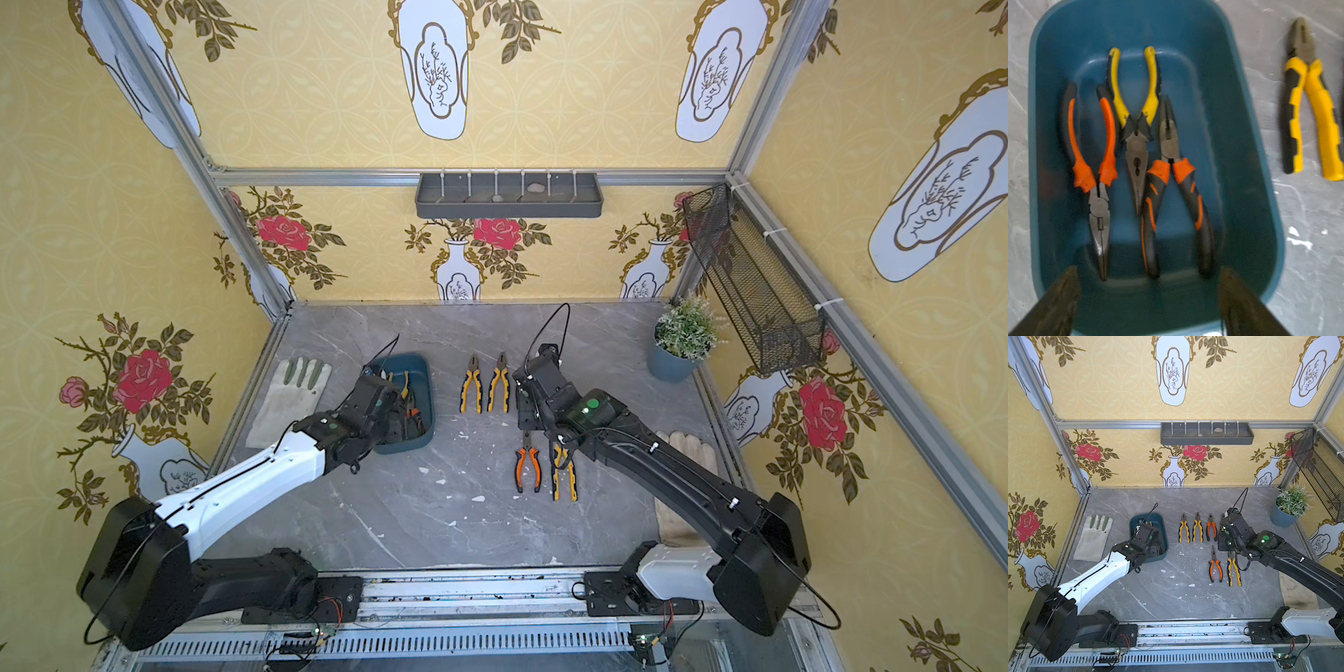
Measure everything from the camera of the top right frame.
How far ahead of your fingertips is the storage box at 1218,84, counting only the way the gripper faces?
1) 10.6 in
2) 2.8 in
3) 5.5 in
3)
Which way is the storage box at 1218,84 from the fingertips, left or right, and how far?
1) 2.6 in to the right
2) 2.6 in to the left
1)
